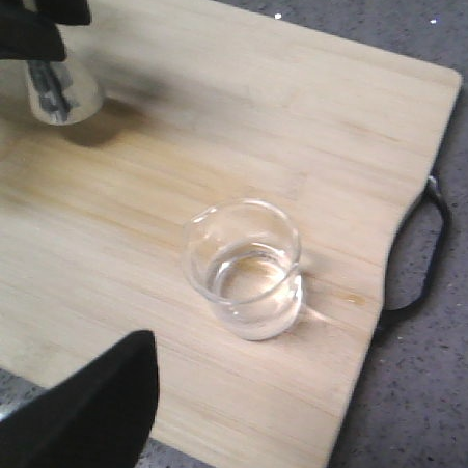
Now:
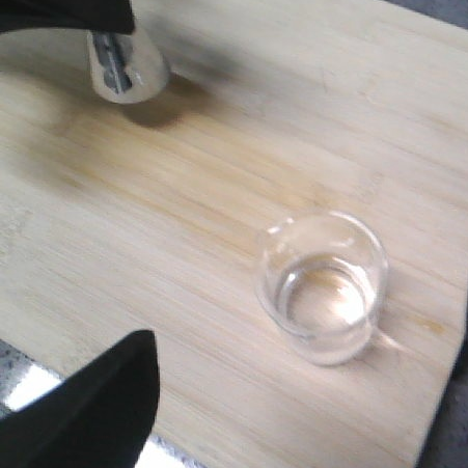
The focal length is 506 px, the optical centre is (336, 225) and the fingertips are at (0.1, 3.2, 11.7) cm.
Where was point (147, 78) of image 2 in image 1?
[83, 102]
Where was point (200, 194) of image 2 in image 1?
[137, 202]
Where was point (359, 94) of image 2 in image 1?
[282, 107]
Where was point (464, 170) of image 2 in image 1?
[377, 166]
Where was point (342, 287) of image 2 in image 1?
[271, 271]
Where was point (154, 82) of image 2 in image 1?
[89, 106]
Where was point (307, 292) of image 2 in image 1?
[239, 278]
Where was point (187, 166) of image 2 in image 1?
[124, 178]
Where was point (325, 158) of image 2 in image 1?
[252, 162]
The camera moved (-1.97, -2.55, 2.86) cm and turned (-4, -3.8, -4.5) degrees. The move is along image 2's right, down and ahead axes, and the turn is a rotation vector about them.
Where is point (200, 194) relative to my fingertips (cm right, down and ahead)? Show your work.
Same point in image 1: (137, 202)
Lens distortion: small
Corrected for the turn = (137, 202) rotated by (4, 3.8, 4.5) degrees = (177, 153)
Parallax in y = 153 - 194 = -41 px
Pixels from centre = 153 - 225 = -72 px
Depth = (focal length · move down - pixels from centre · move ahead) / parallax = (506 · (-2.55) - (-72) · 2.86) / (-41) = (-1290.3 - (-205.92)) / (-41) = -1084.38 / (-41) = 26.4 cm
Right of the camera = (x - centre x) · depth / focal length = (200 - 336) · 26.4 / 506 = -7.1 cm
Down from the camera = (y - centre y) · depth / focal length = (194 - 225) · 26.4 / 506 = -1.6 cm
From the fingertips = (right, down, depth) - fingertips = (-7.1, -1.6, 26.4) - (0.1, 3.2, 11.7) = (-7.2, -4.8, 14.7) cm
Would closing now pinch that exact spot? no
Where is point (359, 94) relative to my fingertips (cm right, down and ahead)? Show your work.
Same point in image 1: (282, 107)
Lens distortion: small
Corrected for the turn = (282, 107) rotated by (4, 3.8, 4.5) degrees = (326, 67)
Parallax in x = 326 - 359 = -33 px
Pixels from centre = 326 - 336 = -10 px
Depth = (focal length · move right - pixels from centre · move ahead) / parallax = (506 · (-1.97) - (-10) · 2.86) / (-33) = (-996.82 - (-28.6)) / (-33) = -968.22 / (-33) = 29.3 cm
Right of the camera = (x - centre x) · depth / focal length = (359 - 336) · 29.3 / 506 = 1.3 cm
Down from the camera = (y - centre y) · depth / focal length = (94 - 225) · 29.3 / 506 = -7.6 cm
From the fingertips = (right, down, depth) - fingertips = (1.3, -7.6, 29.3) - (0.1, 3.2, 11.7) = (1.2, -10.8, 17.6) cm
Would closing now pinch that exact spot? no
